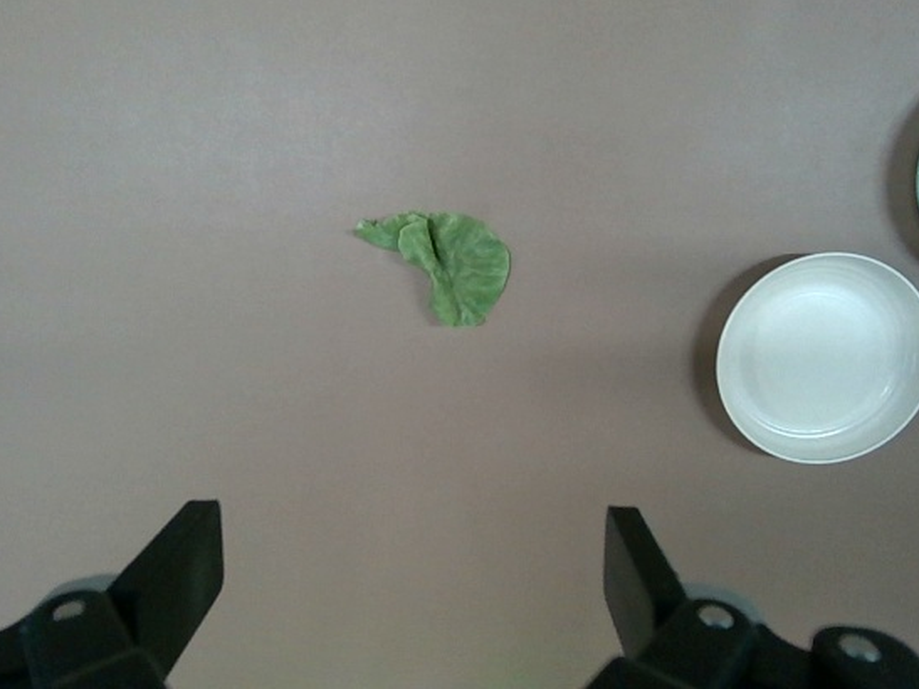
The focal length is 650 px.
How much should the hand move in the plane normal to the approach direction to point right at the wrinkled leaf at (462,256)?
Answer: 0.016 m right, then 0.057 m up.
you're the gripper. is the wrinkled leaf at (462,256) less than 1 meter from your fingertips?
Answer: Yep.
